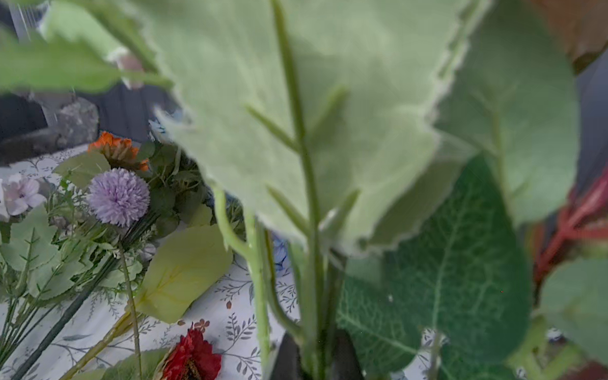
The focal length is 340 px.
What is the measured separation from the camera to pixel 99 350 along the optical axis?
382mm

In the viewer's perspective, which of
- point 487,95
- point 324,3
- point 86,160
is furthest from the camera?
point 86,160

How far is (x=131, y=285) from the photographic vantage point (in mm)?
420

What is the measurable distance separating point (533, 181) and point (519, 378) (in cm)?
4.6

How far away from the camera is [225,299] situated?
0.44 m

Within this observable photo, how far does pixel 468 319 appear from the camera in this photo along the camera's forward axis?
0.08 m

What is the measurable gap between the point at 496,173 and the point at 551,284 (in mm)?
30

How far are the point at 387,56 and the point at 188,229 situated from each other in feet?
1.33

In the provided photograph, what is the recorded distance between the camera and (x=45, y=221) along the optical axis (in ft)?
1.29

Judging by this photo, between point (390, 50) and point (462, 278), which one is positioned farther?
point (462, 278)

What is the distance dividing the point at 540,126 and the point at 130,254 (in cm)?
44.6

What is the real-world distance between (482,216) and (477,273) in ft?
0.04

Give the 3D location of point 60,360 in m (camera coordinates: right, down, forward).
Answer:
(-0.246, 0.159, 0.377)

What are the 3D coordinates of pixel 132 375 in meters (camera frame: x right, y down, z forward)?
(-0.154, 0.154, 0.334)

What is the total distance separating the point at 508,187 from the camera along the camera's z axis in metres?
0.08

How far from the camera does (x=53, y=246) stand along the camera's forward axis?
1.281 ft

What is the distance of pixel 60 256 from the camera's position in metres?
0.39

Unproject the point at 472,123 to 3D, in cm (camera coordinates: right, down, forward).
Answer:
(3.7, -1.4, 7.2)

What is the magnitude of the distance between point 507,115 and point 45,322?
0.49 m

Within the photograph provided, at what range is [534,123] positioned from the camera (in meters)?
0.07

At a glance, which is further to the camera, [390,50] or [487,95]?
[487,95]

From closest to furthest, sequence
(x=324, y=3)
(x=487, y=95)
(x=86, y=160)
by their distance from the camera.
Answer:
1. (x=324, y=3)
2. (x=487, y=95)
3. (x=86, y=160)
